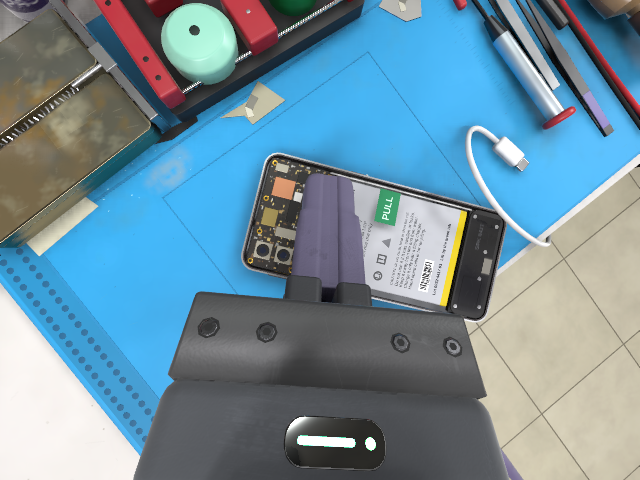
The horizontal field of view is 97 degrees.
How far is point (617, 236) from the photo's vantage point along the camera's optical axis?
105.9cm

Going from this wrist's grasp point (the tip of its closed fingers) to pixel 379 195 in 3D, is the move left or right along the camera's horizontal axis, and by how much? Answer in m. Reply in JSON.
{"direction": "right", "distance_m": 0.034}

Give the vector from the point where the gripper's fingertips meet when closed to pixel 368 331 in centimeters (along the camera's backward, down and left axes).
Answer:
(6.0, 4.5, -0.8)

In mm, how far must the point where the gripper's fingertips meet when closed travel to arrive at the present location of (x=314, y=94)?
94

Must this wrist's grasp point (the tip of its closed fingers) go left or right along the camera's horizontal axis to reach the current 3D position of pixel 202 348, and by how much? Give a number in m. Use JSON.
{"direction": "left", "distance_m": 0.029}

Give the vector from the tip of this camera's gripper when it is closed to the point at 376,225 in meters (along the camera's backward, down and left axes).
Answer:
(-0.053, 0.014, -0.033)

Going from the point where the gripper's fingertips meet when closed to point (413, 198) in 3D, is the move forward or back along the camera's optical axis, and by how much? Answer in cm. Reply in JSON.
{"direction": "forward", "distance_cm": 5.6}

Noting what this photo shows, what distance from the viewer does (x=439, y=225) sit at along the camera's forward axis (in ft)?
0.61

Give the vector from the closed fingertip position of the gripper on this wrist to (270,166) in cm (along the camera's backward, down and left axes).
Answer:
(-5.0, -2.3, 3.4)

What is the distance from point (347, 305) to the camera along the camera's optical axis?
72 millimetres

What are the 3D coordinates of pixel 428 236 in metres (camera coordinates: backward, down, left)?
(-0.184, -0.002, -0.070)

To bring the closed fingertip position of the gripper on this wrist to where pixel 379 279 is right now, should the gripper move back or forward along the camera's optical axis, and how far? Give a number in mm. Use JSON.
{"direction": "forward", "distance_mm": 53}

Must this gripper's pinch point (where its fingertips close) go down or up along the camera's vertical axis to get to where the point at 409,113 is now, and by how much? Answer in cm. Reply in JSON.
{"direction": "up", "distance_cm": 6.3}

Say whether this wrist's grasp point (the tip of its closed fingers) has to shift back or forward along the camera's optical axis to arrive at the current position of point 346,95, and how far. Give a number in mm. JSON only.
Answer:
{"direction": "forward", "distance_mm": 61}

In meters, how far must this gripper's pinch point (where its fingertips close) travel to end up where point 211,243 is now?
0.09

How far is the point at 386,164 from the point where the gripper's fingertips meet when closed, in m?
0.08

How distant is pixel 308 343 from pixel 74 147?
0.18 m

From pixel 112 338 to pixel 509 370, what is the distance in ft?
4.04

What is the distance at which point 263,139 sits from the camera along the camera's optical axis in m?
0.18

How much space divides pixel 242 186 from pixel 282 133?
0.04 m
